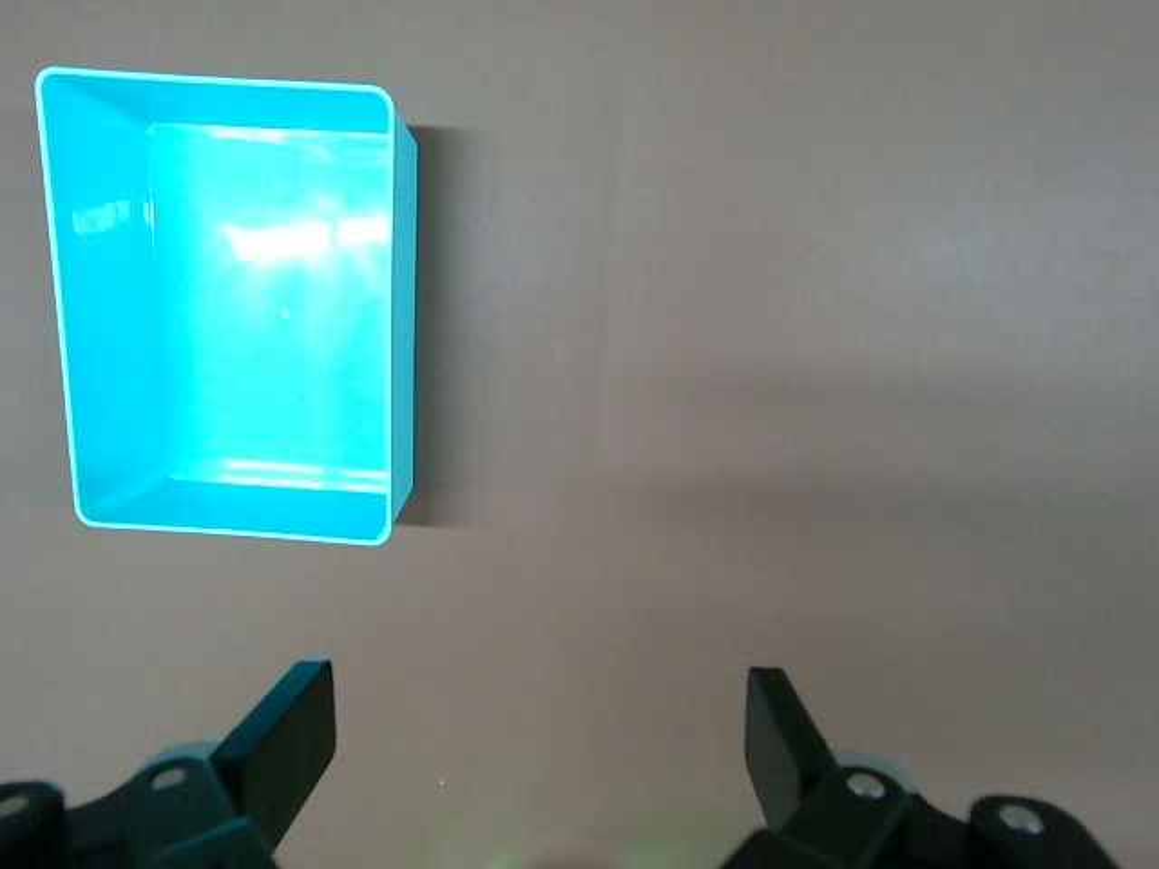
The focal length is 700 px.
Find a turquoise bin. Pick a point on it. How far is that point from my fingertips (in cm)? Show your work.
Where the fingertips would meet: pixel (541, 707), depth: about 16.4 cm
Turquoise bin: pixel (93, 308), depth: about 52.7 cm
Forward = object depth - fingertip depth = 52.7 - 16.4 = 36.3 cm
Right of the fingertips: about -36.3 cm
Down from the fingertips: about -16.4 cm
Total distance = sqrt(forward^2 + right^2 + down^2) = sqrt(36.3^2 + (-36.3)^2 + (-16.4)^2) = 53.9 cm
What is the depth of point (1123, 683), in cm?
64.5
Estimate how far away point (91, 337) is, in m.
0.529
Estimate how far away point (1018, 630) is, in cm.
63.7
